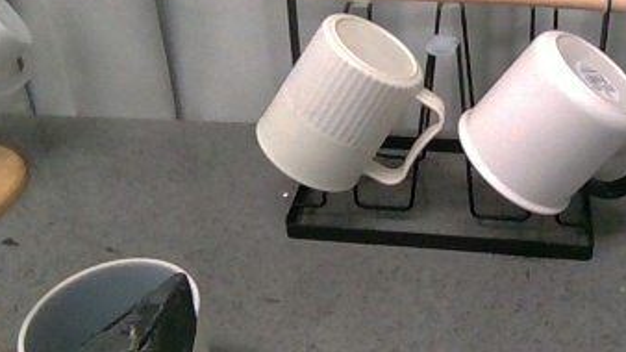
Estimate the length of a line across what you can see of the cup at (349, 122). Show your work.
Actual size ≈ 11.7 cm
Edge pixels: (307, 186), (403, 43)
Size in the image = √((403 − 307)² + (186 − 43)²) = 172 px
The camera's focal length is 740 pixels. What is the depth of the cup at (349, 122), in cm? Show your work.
Depth = focal length × actual size / size in the image = 740 × 11.7 / 172 = 50.3 cm
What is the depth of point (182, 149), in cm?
65.8
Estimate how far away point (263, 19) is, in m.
0.644
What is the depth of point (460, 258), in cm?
53.2
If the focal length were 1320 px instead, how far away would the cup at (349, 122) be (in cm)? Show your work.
Depth = focal length × actual size / size in the image = 1320 × 11.7 / 172 = 89.8 cm
